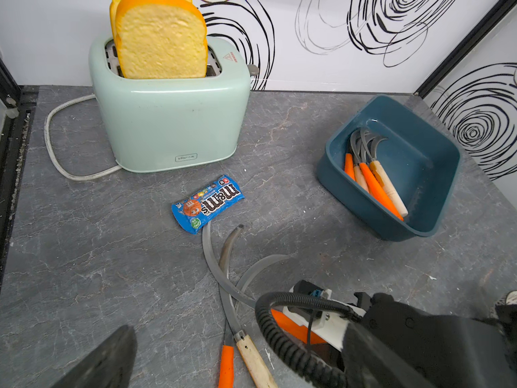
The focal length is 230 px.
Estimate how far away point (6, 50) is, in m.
0.425
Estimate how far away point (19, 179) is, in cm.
37.3
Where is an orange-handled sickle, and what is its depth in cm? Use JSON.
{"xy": [374, 186], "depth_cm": 46.6}
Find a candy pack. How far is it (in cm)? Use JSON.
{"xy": [195, 211], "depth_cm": 38.1}
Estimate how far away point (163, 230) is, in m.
0.370
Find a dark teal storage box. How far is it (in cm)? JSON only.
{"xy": [419, 156], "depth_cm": 60.3}
